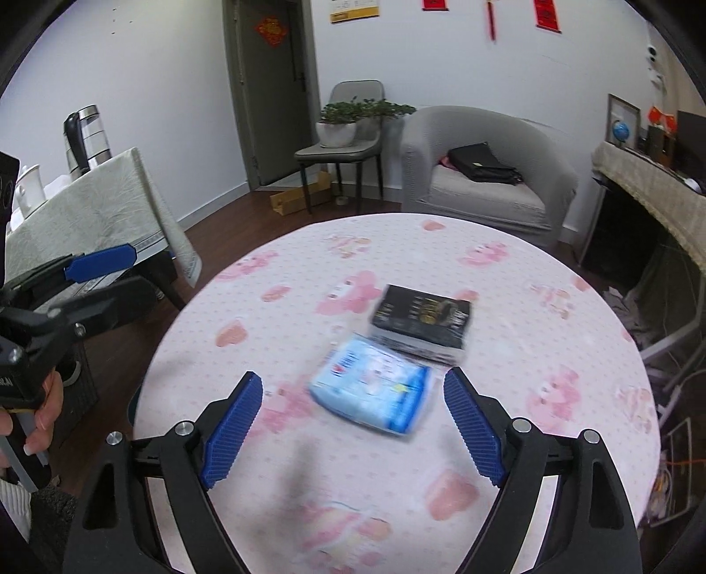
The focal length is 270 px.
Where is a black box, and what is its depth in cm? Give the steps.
Pixel: (422, 322)
Edges: (372, 314), (465, 334)
Size in pixels = √((465 - 372)² + (334 - 314)²) = 95 px
Real size ≈ 7.0 cm
Depth = focal length × real size / size in pixels = 270 × 7.0 / 95 = 19.9 cm
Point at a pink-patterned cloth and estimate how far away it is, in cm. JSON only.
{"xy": [508, 265], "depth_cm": 27.5}
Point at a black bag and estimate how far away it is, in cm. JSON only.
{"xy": [481, 164], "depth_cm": 99.2}
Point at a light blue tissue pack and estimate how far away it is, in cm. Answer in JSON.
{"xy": [371, 389], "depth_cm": 15.9}
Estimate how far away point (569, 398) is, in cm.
14.7
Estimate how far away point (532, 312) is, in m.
0.22
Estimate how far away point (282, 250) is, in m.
0.33
